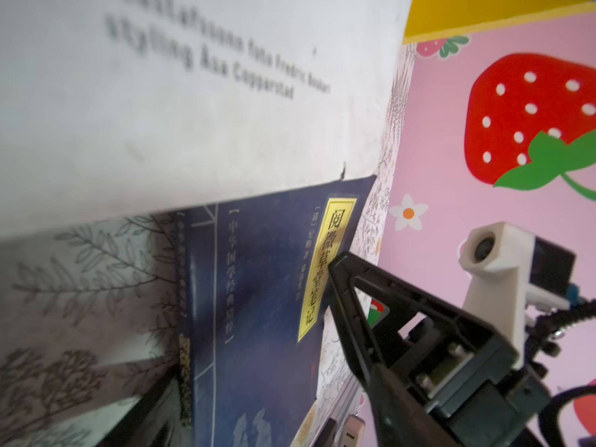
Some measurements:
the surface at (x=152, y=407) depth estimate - 6 cm.
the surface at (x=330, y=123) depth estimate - 7 cm.
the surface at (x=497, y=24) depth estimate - 22 cm.
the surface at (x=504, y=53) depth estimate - 41 cm.
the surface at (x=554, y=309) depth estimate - 16 cm.
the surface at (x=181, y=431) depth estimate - 8 cm.
